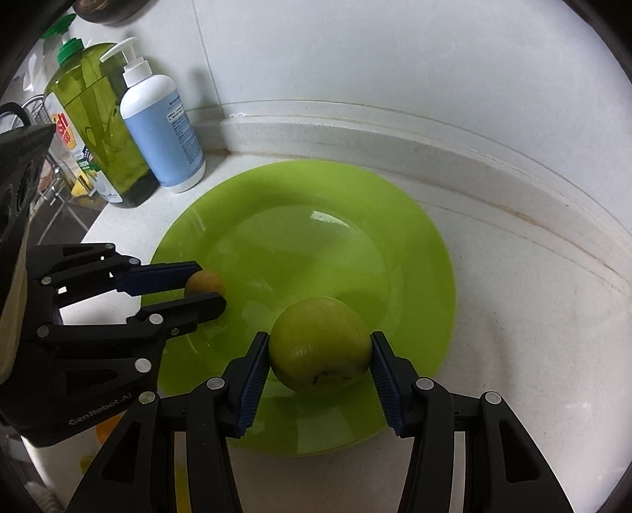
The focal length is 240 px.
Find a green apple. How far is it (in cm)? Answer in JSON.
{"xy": [320, 349], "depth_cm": 9.6}
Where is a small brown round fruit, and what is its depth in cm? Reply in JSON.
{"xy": [205, 282], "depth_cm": 14.0}
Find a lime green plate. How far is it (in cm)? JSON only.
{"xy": [415, 245], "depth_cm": 15.8}
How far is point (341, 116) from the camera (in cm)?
19.5
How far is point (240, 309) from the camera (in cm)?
15.7
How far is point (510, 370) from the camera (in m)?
0.123
